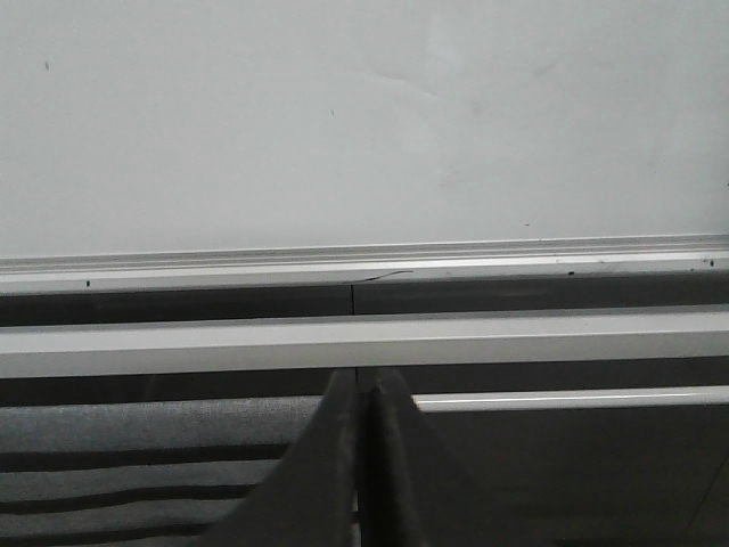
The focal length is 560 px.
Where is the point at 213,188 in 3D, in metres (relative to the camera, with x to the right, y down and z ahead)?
(-0.060, -0.025, 0.223)

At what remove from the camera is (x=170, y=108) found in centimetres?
20.6

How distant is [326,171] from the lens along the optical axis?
219 millimetres

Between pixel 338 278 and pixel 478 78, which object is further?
pixel 338 278

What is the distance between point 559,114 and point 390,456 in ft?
0.540

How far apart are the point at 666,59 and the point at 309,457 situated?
0.189 m

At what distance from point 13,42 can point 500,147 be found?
176mm

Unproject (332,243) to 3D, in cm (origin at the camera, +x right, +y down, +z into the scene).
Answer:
(-1.4, -0.3, 24.1)

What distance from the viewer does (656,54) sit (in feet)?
0.643

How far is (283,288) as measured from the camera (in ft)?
0.820

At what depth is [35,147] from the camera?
0.700 feet

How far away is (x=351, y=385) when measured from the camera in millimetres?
103

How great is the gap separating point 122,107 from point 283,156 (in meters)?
0.060

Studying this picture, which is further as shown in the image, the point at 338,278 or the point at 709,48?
the point at 338,278

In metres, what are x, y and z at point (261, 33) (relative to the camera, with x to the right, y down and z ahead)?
(-0.035, -0.074, 0.192)

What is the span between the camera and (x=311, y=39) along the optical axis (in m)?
0.193

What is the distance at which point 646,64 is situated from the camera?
0.198 metres

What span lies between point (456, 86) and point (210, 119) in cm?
9.1

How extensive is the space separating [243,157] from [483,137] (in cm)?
9.2

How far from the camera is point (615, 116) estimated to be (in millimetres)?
208
